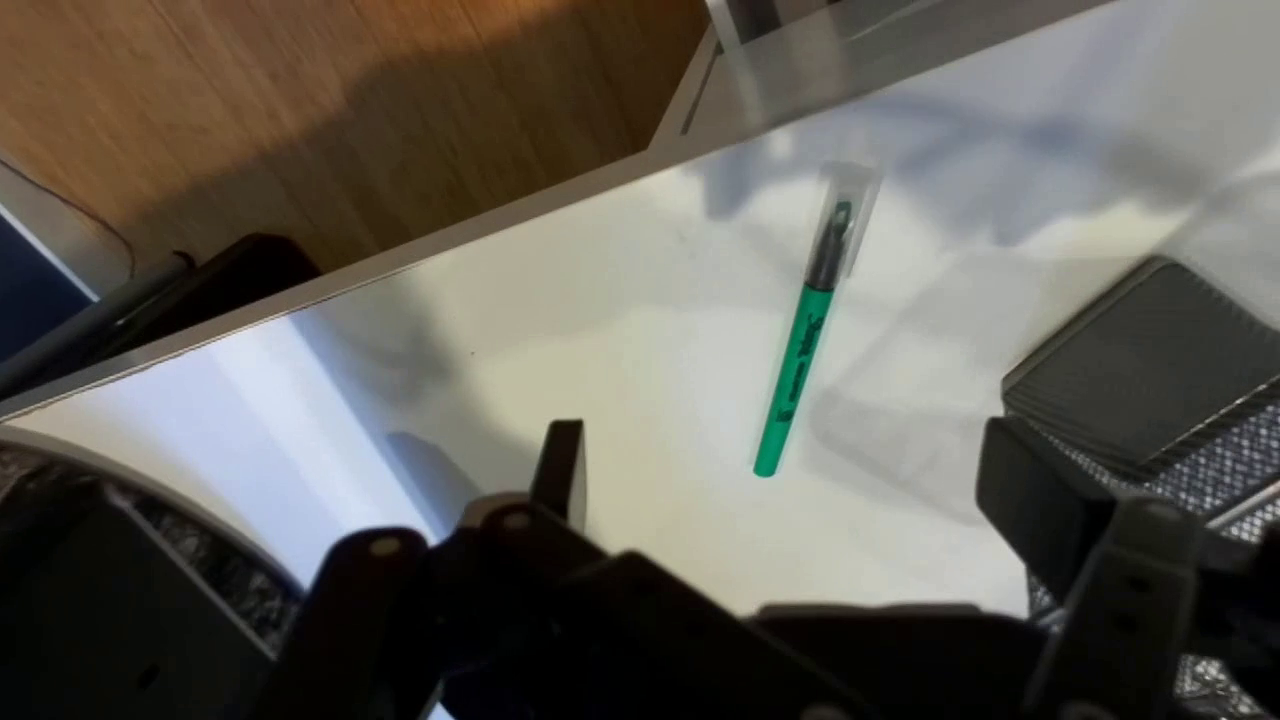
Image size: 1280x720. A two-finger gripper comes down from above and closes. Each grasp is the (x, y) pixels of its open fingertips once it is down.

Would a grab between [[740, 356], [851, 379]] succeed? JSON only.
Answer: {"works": true}

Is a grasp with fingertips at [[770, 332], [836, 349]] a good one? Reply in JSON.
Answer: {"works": true}

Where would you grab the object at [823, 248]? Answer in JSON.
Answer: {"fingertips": [[737, 331], [862, 367]]}

